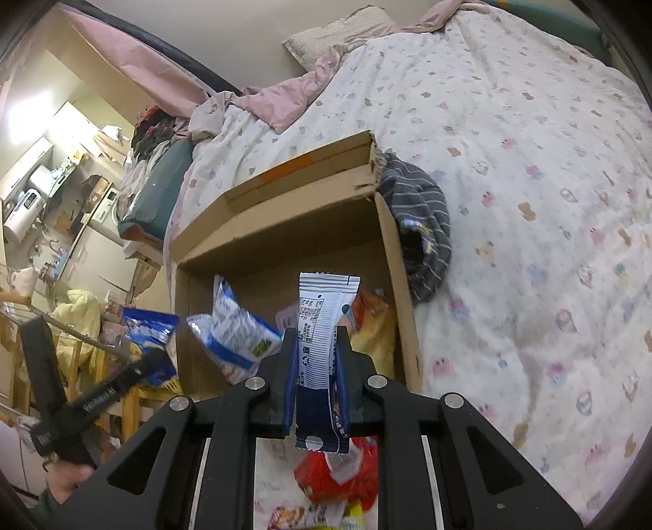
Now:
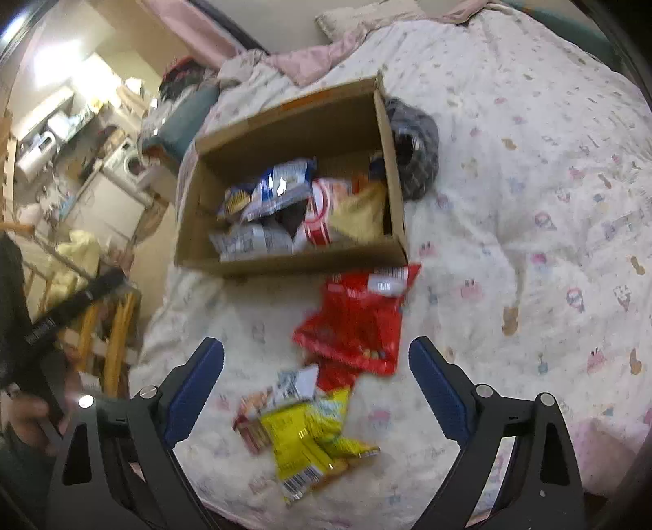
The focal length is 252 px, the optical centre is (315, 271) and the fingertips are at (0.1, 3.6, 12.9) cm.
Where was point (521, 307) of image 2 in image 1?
[532, 423]
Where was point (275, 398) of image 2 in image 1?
[306, 520]
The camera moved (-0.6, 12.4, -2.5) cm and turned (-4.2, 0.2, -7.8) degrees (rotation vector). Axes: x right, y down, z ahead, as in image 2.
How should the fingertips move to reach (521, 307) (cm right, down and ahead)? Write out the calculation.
Same point in image 1: (532, 423)
Lens distortion: too large to triangulate
Estimated depth ~ 17.2 cm
Right of the camera ~ 18.9 cm
Down from the camera ~ 3.3 cm
Offset = (right, down, depth) - fingertips = (18.9, 3.3, 17.2) - (0.1, 3.6, 12.9) = (18.8, -0.3, 4.3) cm
Between the fingers? no
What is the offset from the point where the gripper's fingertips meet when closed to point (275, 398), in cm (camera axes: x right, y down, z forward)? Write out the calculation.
Same point in image 1: (306, 520)
Lens distortion: too large to triangulate
Estimated depth ~ 20.7 cm
Right of the camera ~ -3.7 cm
Down from the camera ~ 11.5 cm
Offset = (right, down, depth) - fingertips = (-3.7, 11.5, 20.7) - (0.1, 3.6, 12.9) = (-3.8, 7.9, 7.8) cm
Between the fingers? no
